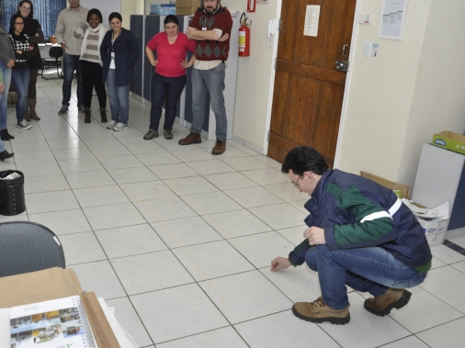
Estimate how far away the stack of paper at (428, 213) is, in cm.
337.3
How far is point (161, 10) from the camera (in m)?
6.875
